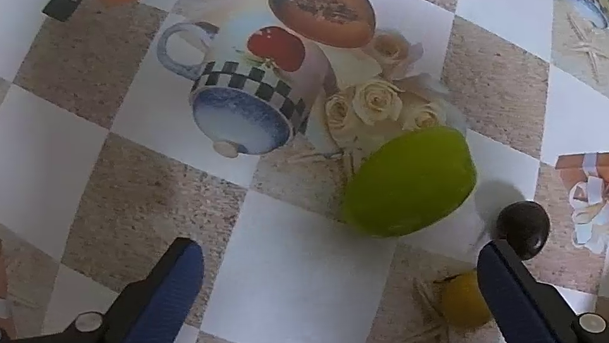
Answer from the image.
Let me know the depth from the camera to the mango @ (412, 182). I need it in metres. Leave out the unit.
0.134
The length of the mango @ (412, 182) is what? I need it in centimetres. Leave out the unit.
5.3
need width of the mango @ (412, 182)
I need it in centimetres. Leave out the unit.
3.5
